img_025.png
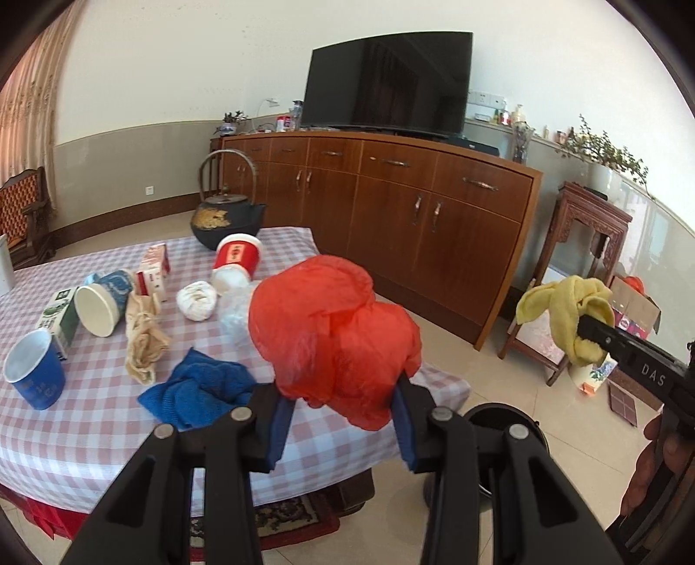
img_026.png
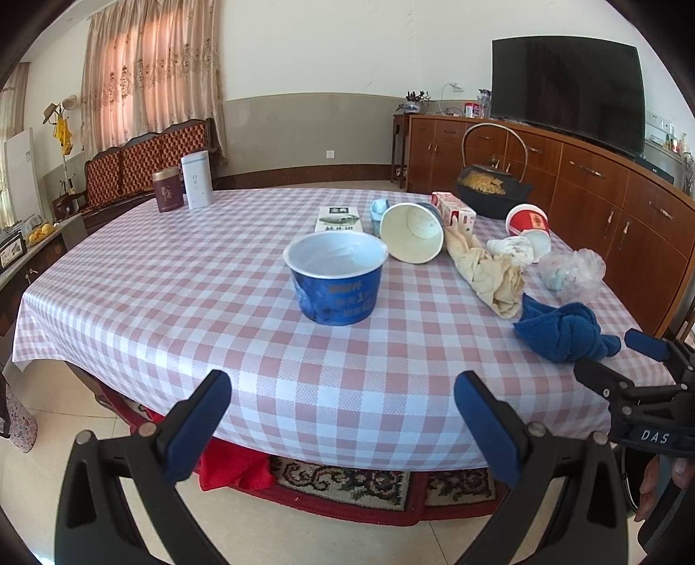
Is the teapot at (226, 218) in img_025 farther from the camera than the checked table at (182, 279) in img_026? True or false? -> true
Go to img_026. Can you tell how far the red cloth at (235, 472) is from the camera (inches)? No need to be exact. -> around 14in
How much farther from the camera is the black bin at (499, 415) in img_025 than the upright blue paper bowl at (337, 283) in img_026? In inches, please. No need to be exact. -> 12in
